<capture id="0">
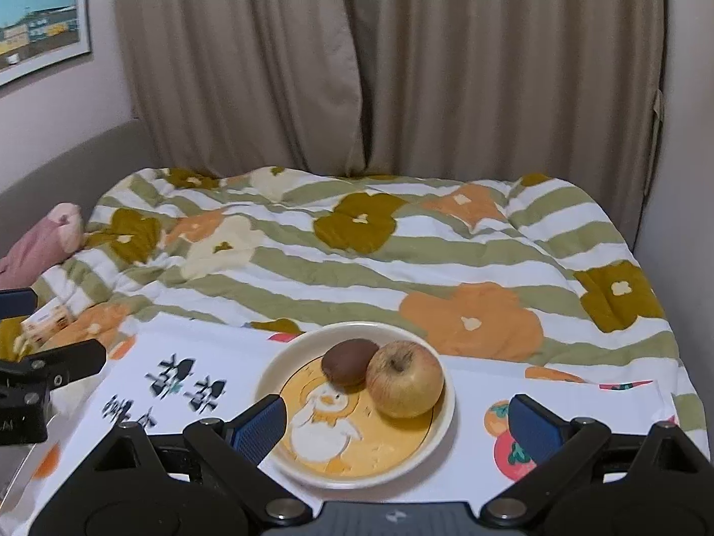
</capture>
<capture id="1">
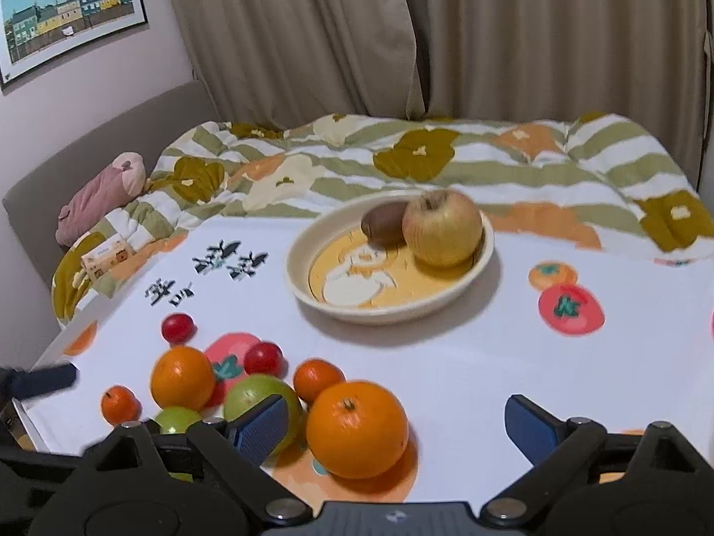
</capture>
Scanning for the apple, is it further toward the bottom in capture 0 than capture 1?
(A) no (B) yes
(B) yes
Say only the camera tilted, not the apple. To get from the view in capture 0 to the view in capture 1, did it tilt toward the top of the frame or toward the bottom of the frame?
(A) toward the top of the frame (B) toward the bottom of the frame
(B) toward the bottom of the frame
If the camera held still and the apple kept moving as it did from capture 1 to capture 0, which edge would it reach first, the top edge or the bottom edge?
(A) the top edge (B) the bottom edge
(B) the bottom edge
